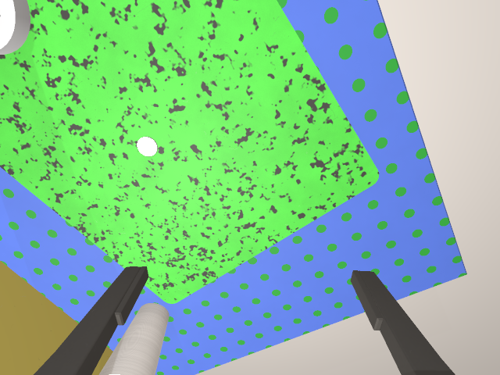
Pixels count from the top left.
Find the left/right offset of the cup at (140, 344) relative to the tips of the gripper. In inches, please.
left: 5.8 inches
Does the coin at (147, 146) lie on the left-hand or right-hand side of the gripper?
left
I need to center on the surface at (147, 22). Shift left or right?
left
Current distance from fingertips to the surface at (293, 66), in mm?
224 millimeters
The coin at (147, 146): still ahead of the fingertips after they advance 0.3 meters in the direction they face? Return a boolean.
false
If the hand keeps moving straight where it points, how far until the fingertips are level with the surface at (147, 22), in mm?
201 millimeters
